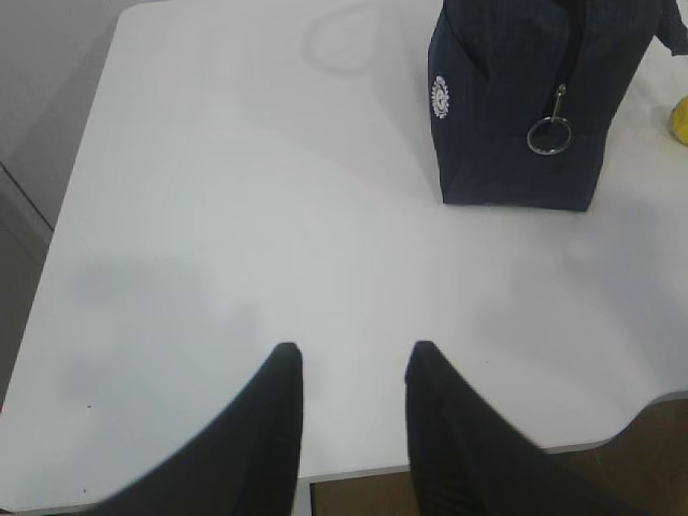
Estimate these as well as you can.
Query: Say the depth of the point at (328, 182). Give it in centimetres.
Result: 47.1
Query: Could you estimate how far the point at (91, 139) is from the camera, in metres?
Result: 0.520
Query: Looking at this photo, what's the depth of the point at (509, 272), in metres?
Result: 0.409
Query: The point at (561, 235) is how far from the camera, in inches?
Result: 16.7
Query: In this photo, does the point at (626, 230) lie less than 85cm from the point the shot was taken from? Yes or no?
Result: Yes.
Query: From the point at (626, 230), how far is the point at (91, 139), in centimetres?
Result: 48.9
